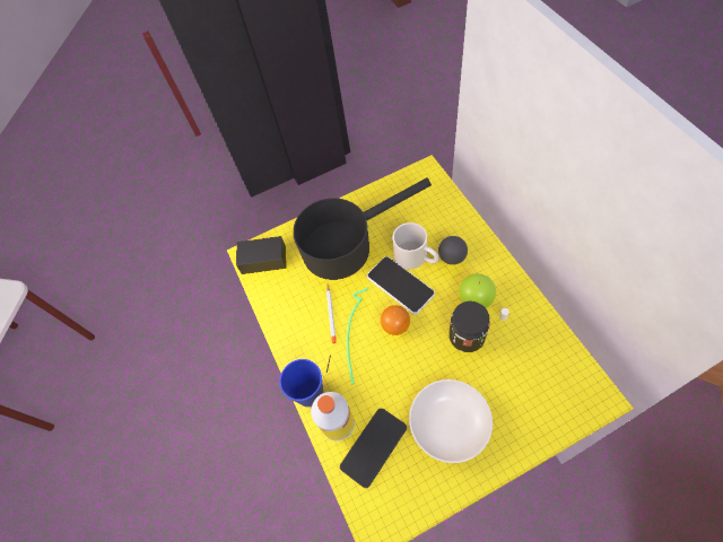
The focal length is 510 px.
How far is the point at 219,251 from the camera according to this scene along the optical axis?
232.9 cm

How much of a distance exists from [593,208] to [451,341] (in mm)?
383

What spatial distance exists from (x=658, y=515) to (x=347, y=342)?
4.260 feet

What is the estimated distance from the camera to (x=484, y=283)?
42.18 inches

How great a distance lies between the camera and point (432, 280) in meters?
1.168

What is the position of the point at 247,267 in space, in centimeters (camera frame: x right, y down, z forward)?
(-26.7, -0.9, 119.8)

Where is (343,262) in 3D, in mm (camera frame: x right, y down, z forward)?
(-39, -19, 1131)

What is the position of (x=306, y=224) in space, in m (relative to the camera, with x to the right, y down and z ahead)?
(-0.131, -0.112, 1.222)

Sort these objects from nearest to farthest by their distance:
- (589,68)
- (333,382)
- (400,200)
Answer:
(589,68), (333,382), (400,200)

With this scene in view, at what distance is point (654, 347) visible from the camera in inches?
38.42

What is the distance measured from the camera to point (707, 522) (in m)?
1.629

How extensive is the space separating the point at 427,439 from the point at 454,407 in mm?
86

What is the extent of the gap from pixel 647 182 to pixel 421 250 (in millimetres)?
468

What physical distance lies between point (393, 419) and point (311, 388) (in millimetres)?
184

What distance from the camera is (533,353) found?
3.482 ft

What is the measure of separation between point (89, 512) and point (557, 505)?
163.4 cm

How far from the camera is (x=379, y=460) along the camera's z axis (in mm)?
981

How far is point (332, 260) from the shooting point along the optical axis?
1.111m

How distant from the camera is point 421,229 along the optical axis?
3.783 feet

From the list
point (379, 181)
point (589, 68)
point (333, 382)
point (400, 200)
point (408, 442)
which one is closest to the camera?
point (589, 68)

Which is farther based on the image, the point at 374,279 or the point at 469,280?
the point at 374,279

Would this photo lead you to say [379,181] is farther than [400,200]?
Yes
